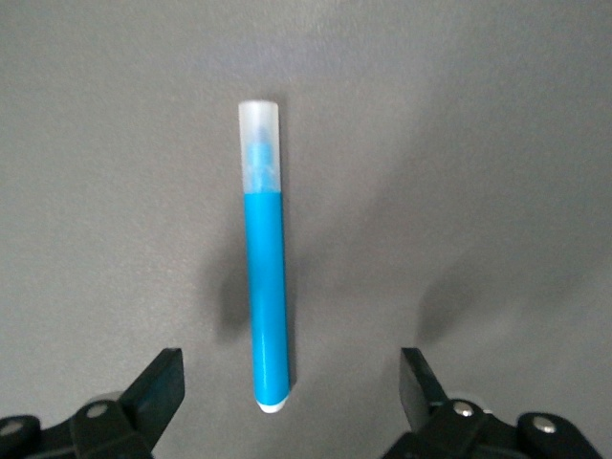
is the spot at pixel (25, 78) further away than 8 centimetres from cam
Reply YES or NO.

YES.

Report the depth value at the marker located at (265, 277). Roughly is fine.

15 centimetres.

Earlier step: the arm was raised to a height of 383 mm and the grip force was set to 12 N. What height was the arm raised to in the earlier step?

The arm was raised to 383 mm.

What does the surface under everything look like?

Plain and grey

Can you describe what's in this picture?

A bright blue marker with a see-through, frosted cap lies on a plain grey surface, with its cap end pointing away from the gripper. Two black gripper fingers with silver screws reach in from the bottom corners, and soft shadows fall across the surface.

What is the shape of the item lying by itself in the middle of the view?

Long, thin cylinder

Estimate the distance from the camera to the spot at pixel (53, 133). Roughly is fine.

15 centimetres.

